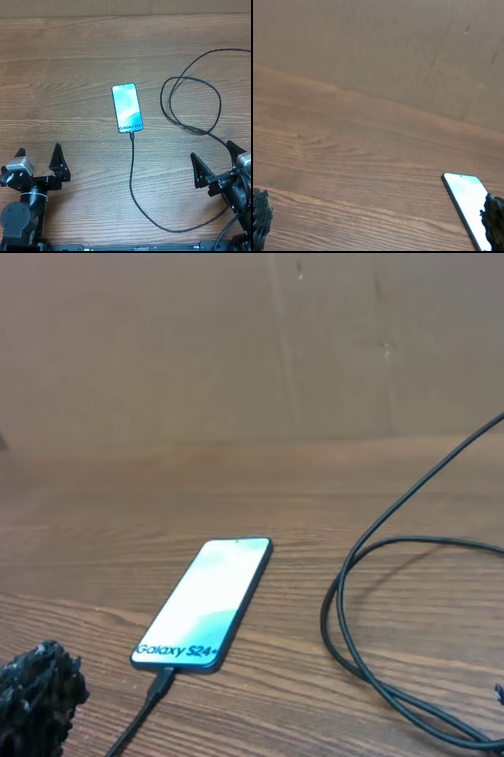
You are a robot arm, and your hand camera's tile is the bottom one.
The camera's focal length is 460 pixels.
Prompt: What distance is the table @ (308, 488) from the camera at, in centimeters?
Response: 54.0cm.

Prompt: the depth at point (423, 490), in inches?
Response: 18.5in.

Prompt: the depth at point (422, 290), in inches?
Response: 20.3in.

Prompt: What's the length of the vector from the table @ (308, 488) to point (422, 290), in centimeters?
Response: 27.2cm.

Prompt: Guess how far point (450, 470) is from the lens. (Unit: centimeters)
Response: 49.4cm.

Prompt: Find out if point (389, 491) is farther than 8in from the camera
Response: Yes.

